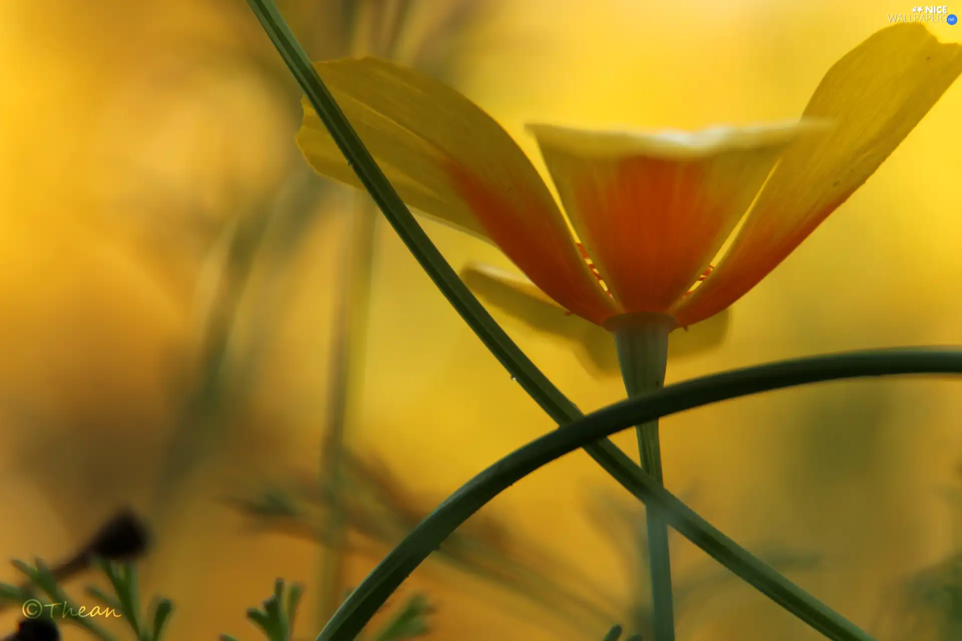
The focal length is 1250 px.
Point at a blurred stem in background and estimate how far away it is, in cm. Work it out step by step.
Pixel: (344, 395)
Opposite edges: (321, 626), (360, 191)
Apparent size = √((360 − 321)² + (626 − 191)²) = 437 px
Actual size ≈ 5.7 cm
Distance = focal length × actual size ÷ apparent size = 1250 × 5.7 ÷ 437 = 16.3 cm
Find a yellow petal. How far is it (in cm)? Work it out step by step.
Pixel: (453, 170)
Opposite edges: (317, 63), (615, 308)
Apparent size = √((615 − 317)² + (308 − 63)²) = 386 px
Actual size ≈ 2.5 cm
Distance = focal length × actual size ÷ apparent size = 1250 × 2.5 ÷ 386 = 8.1 cm
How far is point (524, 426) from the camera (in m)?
0.172
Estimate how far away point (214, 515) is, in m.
0.160
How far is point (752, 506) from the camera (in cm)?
15.7
